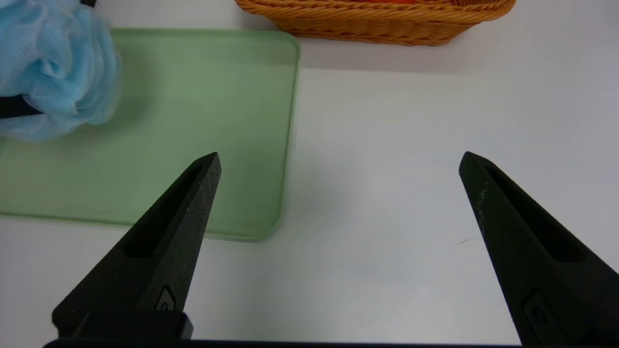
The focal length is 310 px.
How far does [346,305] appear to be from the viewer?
0.32m

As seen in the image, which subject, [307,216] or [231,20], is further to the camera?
[231,20]

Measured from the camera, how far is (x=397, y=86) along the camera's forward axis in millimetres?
386

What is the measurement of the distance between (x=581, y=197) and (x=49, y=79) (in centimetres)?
53.4

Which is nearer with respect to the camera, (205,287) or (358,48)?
(205,287)

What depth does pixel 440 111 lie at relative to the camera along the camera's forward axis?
0.37 meters

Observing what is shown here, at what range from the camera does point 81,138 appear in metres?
0.40

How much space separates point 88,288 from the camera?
2.50 inches

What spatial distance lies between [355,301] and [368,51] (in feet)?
0.99

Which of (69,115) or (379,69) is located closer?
(69,115)

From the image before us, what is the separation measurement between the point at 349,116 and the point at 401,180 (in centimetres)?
9.8

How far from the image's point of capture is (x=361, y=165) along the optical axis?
0.36 metres

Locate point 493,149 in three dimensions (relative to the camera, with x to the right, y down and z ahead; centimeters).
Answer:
(20.8, -3.0, 35.6)

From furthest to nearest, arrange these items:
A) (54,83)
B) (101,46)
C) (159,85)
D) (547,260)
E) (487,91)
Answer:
(159,85), (487,91), (101,46), (54,83), (547,260)

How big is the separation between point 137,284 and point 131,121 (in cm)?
39.6

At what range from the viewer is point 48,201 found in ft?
1.24

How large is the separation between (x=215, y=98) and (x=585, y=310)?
0.40 m

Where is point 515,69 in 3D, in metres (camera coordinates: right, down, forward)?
(0.250, -0.130, 0.381)

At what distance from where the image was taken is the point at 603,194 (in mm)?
334

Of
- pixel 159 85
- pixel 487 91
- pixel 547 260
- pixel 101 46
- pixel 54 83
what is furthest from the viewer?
pixel 159 85

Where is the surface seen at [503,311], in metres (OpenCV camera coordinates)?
(0.192, 0.136, 0.311)

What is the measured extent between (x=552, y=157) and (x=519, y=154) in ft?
0.12

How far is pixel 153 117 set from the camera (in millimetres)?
397
